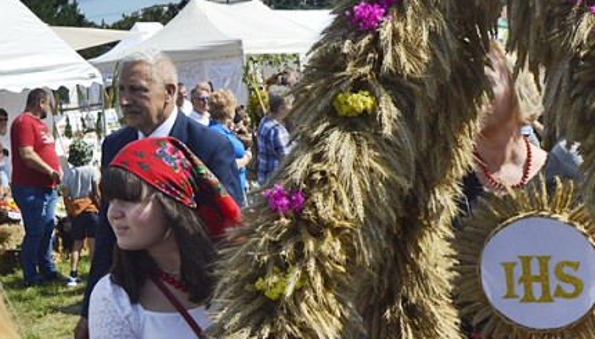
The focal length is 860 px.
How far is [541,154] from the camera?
3.22 metres

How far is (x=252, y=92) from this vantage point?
14.2 meters

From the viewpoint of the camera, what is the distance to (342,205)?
6.58ft

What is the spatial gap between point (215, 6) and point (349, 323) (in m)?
15.4

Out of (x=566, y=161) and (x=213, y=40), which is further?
(x=213, y=40)

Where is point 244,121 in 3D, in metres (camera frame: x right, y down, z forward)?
(-0.91, -0.81, 14.50)

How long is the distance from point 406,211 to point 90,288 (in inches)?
43.2

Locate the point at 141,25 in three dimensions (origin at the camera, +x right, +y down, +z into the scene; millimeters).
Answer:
(-3680, -3387, 20156)

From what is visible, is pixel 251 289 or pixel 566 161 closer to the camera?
pixel 251 289

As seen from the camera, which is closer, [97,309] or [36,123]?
[97,309]

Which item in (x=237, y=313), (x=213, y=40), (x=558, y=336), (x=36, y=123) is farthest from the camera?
(x=213, y=40)

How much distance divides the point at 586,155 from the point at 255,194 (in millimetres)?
769

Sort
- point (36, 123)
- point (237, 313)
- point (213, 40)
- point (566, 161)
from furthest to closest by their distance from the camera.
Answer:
point (213, 40) → point (36, 123) → point (566, 161) → point (237, 313)

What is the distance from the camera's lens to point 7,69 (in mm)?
10973

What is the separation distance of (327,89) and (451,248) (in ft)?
2.73

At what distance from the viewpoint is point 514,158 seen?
3.20 metres

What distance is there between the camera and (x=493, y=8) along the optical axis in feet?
7.16

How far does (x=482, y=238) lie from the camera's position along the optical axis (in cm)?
244

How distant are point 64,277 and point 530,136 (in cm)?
758

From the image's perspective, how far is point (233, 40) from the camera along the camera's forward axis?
50.5 feet

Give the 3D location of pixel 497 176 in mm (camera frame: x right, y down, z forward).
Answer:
(696, 26, 3113)

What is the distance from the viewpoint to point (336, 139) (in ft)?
6.68

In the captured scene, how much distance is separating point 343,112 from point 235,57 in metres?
13.6
